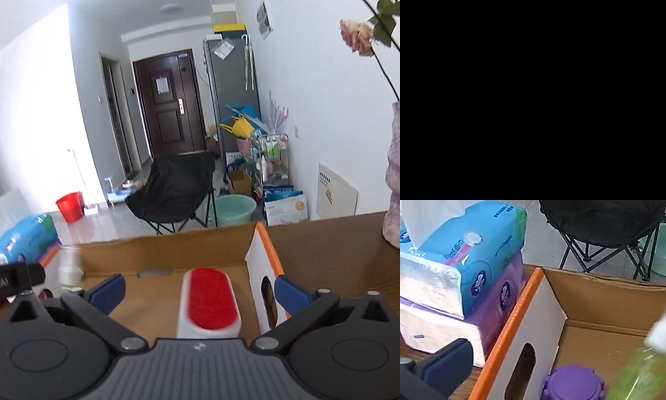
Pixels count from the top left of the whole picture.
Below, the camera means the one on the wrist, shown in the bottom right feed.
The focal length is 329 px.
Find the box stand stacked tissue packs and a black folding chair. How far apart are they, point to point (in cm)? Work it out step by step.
Box stand stacked tissue packs: at (453, 275), depth ≈ 24.4 cm
Black folding chair: at (607, 202), depth ≈ 153.3 cm
Gap in the image plane ≈ 36.6 cm
Depth gap = 153.3 − 24.4 = 128.9 cm
Straight-line distance = √(gap in the image plane² + depth gap²) = √(36.6² + 128.9²) = 134.0 cm
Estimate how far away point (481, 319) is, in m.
0.28
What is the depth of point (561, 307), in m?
0.35
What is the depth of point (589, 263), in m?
1.76
